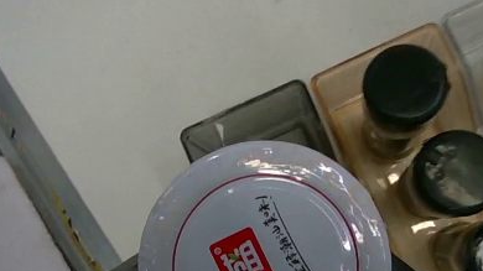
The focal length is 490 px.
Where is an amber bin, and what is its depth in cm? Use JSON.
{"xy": [337, 97], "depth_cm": 31.1}
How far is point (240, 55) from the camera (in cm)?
35.3
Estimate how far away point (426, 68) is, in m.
0.230
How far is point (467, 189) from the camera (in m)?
0.222
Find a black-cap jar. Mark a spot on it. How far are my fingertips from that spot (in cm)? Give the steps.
Where the fingertips would meet: at (269, 258), depth ~ 14.9 cm
Black-cap jar: at (406, 86), depth ~ 23.0 cm
Forward = object depth - fingertip depth = 23.0 - 14.9 = 8.1 cm
Right of the fingertips ~ 6.2 cm
Down from the fingertips ~ -7.3 cm
Straight-line distance = sqrt(forward**2 + right**2 + down**2) = sqrt(8.1**2 + 6.2**2 + (-7.3)**2) = 12.5 cm
